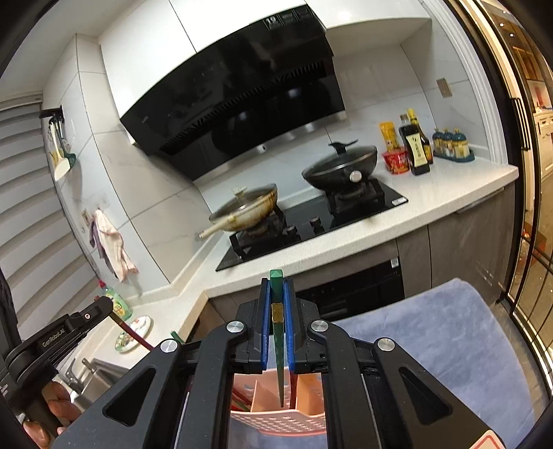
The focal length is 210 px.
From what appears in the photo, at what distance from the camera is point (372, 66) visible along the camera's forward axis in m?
0.80

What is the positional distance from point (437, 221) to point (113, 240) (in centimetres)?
117.8

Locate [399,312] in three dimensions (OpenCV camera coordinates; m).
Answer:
(0.248, 0.164, 0.365)

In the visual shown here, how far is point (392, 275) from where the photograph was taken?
2.081 feet

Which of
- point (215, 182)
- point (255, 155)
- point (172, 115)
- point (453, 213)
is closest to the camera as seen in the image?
point (453, 213)

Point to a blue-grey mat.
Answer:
(449, 332)

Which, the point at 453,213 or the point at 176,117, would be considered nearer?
the point at 453,213

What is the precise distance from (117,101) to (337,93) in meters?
1.01

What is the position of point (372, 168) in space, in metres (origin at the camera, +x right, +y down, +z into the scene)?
(0.354, -0.237, 0.720)

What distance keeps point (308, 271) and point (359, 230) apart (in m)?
0.20

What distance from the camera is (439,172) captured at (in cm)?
68.6

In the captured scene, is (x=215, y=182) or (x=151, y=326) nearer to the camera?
(x=151, y=326)

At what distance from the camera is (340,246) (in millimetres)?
596

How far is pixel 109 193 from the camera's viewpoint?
62.7cm

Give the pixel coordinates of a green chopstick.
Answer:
(279, 349)

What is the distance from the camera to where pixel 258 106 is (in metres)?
0.83

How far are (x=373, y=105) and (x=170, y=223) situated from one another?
45.87 inches

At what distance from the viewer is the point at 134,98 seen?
62.6 cm

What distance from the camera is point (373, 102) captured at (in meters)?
0.89
